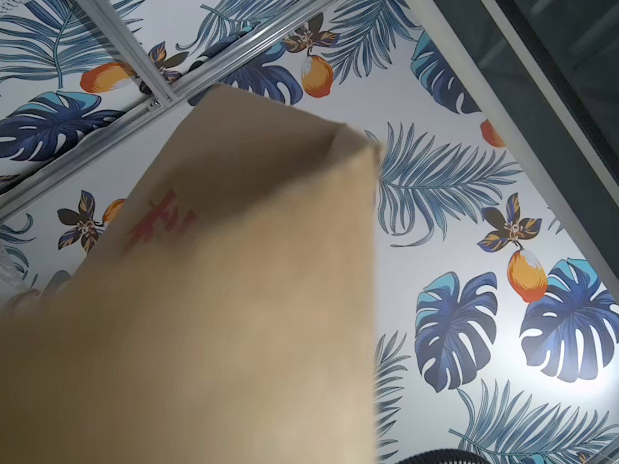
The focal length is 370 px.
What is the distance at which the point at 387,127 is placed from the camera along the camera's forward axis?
785 millimetres

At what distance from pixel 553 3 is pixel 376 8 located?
1.783 metres

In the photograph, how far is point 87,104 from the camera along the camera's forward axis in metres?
0.672

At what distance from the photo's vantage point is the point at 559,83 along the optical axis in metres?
1.921

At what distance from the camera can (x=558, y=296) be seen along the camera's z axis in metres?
0.747

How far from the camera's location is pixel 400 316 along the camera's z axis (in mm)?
742

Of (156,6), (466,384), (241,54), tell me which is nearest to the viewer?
(156,6)

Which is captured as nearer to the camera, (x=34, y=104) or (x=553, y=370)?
(x=34, y=104)

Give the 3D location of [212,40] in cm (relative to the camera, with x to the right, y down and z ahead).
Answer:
(-19.1, -35.3, 72.6)

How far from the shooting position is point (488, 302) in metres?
0.746

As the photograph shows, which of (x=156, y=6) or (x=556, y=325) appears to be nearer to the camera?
(x=156, y=6)

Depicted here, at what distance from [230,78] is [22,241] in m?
0.532

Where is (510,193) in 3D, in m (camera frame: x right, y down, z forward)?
(0.410, -0.074, 0.770)

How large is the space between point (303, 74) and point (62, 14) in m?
0.443

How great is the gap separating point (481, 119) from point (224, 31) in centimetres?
55.0

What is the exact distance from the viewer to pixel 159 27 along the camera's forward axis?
613 mm

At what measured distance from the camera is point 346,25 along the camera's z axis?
810 millimetres

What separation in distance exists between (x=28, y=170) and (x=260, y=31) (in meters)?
0.553

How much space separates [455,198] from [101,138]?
2.411ft

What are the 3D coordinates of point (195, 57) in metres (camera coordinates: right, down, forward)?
(-0.230, -0.328, 0.740)

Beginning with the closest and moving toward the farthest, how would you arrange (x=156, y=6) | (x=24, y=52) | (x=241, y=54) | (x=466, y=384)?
1. (x=24, y=52)
2. (x=156, y=6)
3. (x=466, y=384)
4. (x=241, y=54)

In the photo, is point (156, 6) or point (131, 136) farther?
point (131, 136)

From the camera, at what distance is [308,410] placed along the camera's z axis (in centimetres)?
7.2
